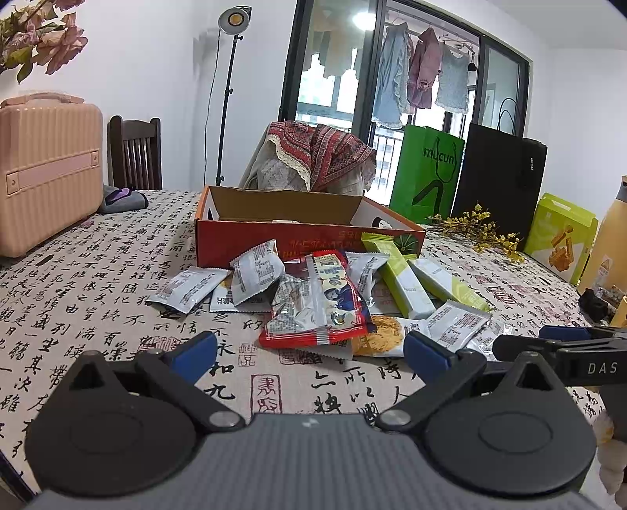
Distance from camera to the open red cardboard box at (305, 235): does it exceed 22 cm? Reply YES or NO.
YES
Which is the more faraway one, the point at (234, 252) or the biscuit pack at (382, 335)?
the point at (234, 252)
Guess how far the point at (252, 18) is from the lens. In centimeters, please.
142.2 cm
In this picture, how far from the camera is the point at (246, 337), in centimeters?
25.8 cm
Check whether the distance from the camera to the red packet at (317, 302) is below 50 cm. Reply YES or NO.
YES
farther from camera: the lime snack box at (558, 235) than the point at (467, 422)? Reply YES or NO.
YES
